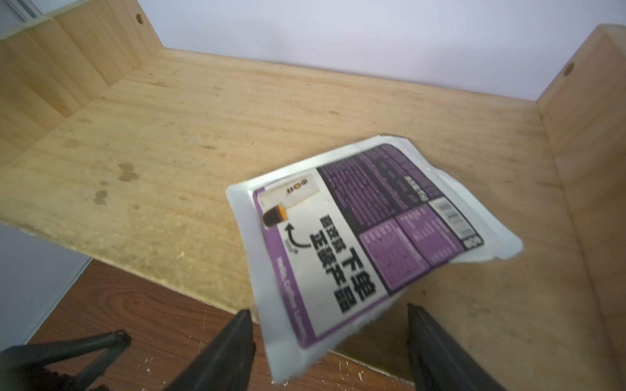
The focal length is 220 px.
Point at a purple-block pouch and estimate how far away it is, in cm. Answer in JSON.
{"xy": [355, 237], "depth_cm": 10.3}
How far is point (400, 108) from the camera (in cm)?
17.6
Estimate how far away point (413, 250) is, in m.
0.099
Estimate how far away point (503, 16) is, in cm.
18.8
